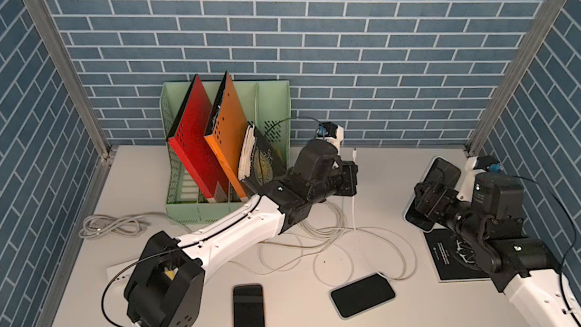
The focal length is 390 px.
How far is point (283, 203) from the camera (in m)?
0.640
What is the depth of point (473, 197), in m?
0.608
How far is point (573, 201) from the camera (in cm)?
86.3
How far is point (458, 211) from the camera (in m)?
0.668
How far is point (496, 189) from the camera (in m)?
0.566
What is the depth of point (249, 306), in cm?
89.4
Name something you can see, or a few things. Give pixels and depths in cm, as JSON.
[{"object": "phone with orange case", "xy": [248, 299], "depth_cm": 90.3}]
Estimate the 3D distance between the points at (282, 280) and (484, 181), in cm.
53.0
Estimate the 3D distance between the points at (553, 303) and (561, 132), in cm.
58.9
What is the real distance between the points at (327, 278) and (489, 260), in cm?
46.6
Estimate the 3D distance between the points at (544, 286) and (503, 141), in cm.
75.7
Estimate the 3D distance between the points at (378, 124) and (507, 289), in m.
0.739
